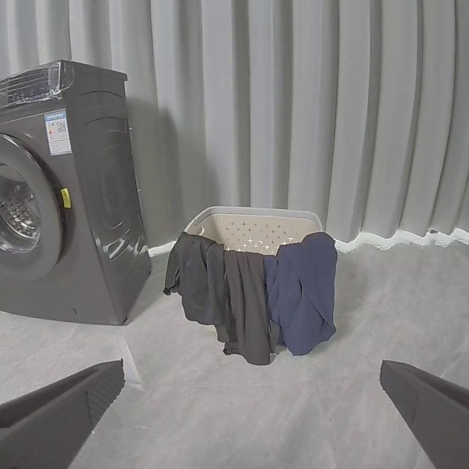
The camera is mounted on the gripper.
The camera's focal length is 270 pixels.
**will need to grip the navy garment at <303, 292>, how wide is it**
My estimate is 17.3 centimeters.

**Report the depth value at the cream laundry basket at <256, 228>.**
Close to 93.4 centimeters.

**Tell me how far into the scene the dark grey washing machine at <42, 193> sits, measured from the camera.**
Somewhere near 62.7 centimeters.

